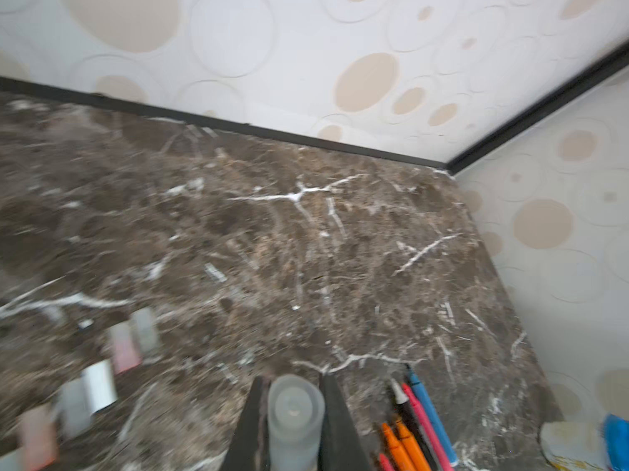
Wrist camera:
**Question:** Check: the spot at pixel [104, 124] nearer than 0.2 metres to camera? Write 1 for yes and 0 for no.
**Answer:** 0

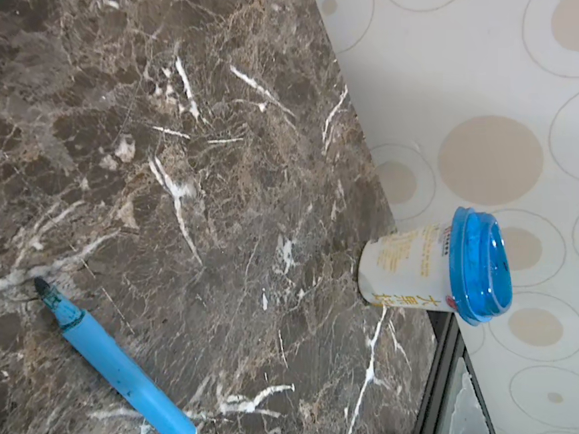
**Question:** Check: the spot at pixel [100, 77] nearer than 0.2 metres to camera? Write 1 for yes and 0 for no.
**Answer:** 0

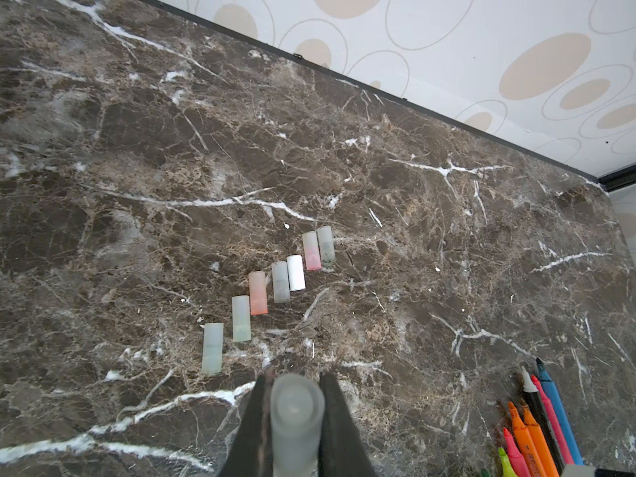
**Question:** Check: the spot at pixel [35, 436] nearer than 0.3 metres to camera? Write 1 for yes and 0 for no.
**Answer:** 1

